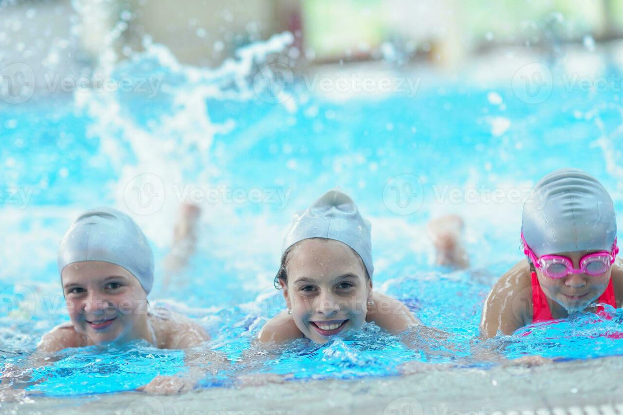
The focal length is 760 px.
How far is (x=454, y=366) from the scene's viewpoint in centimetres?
295

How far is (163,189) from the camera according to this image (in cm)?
805

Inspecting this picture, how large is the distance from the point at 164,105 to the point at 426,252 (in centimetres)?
541

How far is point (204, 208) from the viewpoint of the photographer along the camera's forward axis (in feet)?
24.2

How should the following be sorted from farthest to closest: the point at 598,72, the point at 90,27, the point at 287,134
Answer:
the point at 90,27 → the point at 598,72 → the point at 287,134

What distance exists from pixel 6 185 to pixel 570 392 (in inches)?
310

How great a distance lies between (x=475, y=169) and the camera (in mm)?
8419

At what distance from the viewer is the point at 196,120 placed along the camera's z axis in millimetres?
9893

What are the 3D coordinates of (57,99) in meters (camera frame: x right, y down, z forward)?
(-4.27, -1.82, 12.79)

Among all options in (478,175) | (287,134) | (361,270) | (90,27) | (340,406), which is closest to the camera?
(340,406)

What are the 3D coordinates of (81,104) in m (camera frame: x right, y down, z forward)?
(-3.55, -1.59, 11.73)

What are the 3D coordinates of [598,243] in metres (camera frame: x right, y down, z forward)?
(1.16, 0.14, 3.09)

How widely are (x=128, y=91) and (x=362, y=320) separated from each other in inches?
327

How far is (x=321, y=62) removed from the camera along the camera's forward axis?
18.2m

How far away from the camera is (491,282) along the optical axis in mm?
4759

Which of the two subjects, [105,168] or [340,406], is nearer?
[340,406]

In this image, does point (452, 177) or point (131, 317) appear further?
point (452, 177)

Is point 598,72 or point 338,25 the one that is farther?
point 338,25

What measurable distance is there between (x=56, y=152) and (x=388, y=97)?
4749 millimetres

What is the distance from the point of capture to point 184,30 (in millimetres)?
16558

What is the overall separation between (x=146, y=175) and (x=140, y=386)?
554 centimetres

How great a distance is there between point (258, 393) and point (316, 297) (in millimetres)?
624

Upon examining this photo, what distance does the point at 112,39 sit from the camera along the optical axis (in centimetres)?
1649
